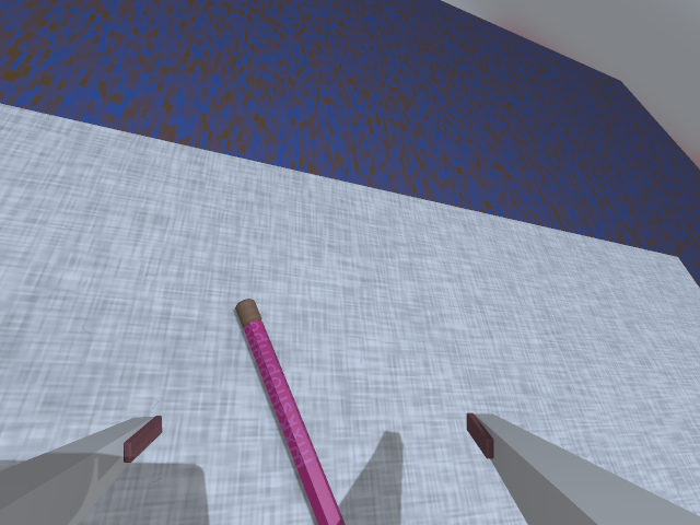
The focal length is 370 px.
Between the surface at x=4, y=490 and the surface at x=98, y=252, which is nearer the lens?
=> The surface at x=4, y=490
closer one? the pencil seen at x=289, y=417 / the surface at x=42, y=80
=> The pencil seen at x=289, y=417
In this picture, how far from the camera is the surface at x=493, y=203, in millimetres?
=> Roughly 2026 mm
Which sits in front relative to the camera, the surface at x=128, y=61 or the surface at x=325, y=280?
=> The surface at x=325, y=280
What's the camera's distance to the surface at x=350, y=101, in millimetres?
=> Roughly 2080 mm
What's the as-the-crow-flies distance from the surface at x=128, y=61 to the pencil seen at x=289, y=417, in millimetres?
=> Roughly 1973 mm
